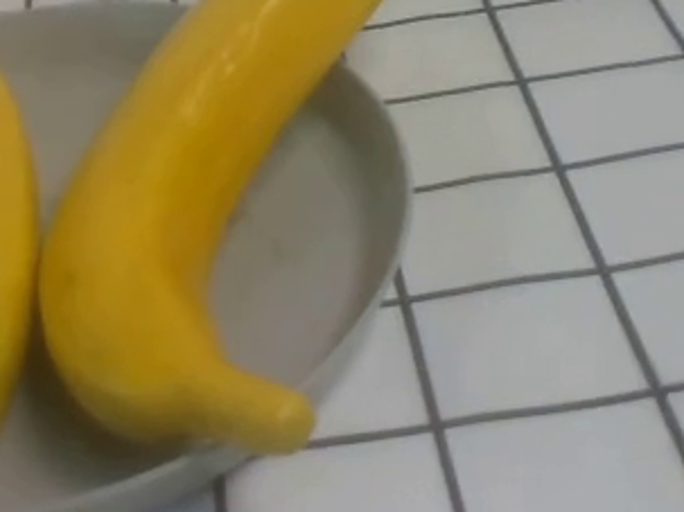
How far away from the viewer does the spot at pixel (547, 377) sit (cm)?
31.0 centimeters

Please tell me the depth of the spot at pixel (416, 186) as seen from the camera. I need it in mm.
364 millimeters

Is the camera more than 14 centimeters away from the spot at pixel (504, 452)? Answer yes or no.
yes

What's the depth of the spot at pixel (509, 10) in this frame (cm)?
42.2 centimeters

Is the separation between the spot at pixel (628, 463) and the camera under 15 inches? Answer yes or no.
yes

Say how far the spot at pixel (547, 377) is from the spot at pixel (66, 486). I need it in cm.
10.8 centimeters

